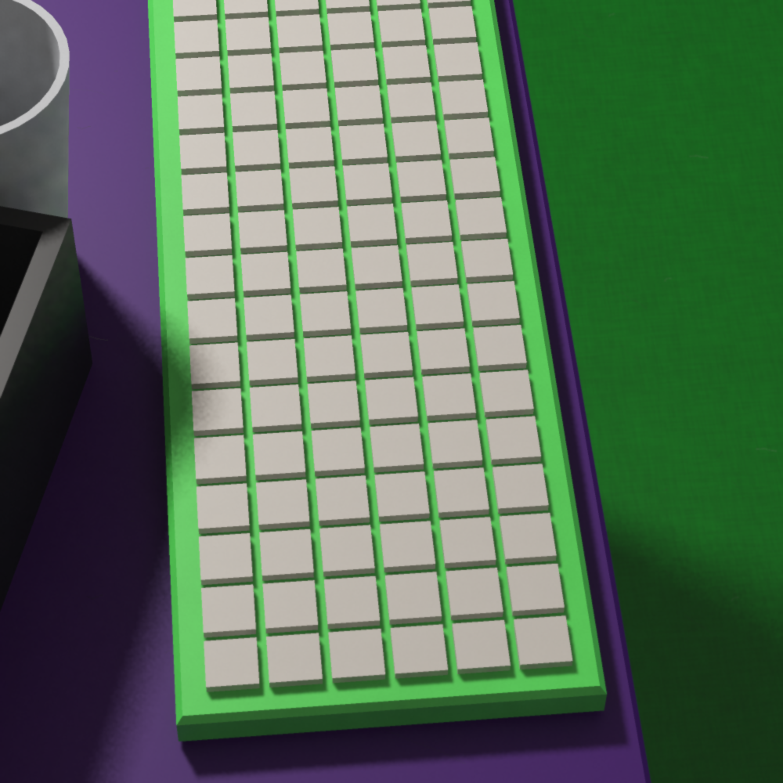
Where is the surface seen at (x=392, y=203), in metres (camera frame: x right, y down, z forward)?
(0.000, -0.066, 0.832)

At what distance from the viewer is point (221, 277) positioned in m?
0.807

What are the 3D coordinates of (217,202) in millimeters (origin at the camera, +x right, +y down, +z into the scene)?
(-61, -66, 827)

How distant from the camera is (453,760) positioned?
2.354ft

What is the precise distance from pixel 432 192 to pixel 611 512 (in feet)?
3.136

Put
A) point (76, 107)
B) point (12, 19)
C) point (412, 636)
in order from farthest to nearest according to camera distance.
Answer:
point (76, 107), point (12, 19), point (412, 636)

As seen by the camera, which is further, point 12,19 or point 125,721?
point 12,19

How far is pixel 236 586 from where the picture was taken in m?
0.734

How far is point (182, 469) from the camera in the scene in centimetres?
76.3

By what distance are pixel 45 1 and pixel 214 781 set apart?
34.0 cm

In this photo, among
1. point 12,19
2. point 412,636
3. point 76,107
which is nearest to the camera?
point 412,636

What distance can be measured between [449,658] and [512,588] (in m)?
0.031

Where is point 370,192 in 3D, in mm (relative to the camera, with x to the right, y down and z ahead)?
(-7, -70, 831)

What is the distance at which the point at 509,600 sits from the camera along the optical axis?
2.412ft

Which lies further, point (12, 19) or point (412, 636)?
point (12, 19)

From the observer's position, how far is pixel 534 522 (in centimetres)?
74.9

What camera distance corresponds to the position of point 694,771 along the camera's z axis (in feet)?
5.363

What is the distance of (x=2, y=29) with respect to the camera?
30.67 inches

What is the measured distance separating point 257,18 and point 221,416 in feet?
0.600

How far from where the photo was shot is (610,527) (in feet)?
5.755

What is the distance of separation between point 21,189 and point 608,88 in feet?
4.298

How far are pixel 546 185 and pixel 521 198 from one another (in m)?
1.128
